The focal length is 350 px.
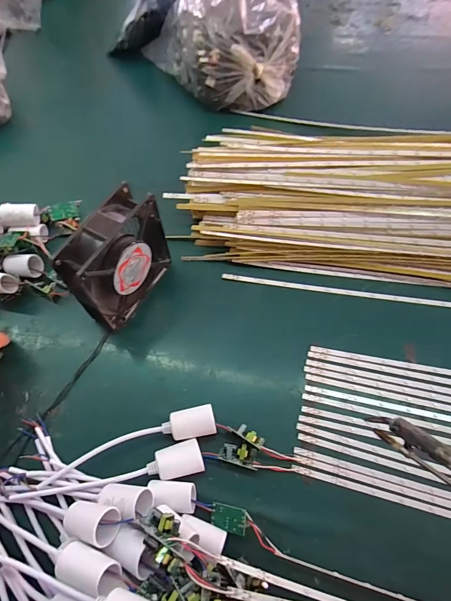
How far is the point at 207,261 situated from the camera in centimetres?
45.8

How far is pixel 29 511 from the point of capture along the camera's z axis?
31.0 centimetres

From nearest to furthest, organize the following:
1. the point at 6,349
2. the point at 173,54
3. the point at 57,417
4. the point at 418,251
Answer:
the point at 57,417 < the point at 6,349 < the point at 418,251 < the point at 173,54

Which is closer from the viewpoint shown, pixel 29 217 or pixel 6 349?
pixel 6 349

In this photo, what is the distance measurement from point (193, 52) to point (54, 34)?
44.3 centimetres

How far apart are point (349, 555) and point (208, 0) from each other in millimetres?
725

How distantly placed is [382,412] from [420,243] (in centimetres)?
21.2

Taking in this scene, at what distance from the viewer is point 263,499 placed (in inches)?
12.69

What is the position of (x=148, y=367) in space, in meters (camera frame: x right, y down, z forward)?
(-0.090, 0.080, 0.391)

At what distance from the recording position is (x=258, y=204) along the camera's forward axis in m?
0.459

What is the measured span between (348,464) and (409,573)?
99 millimetres

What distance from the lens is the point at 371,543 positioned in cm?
31.2

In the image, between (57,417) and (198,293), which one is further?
(198,293)

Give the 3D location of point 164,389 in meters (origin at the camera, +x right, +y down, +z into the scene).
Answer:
(-0.069, 0.102, 0.375)

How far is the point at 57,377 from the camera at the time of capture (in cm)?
38.5

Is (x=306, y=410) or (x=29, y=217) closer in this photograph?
(x=306, y=410)

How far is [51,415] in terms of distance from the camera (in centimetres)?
36.1

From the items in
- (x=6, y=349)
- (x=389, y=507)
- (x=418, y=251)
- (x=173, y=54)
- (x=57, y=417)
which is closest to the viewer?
(x=389, y=507)

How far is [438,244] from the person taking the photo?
1.479 ft

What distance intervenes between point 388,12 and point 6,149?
74.0 cm

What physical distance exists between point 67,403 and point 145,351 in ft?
0.345

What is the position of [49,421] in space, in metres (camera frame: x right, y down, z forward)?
(-0.196, 0.136, 0.356)

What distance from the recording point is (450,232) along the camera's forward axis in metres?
0.442
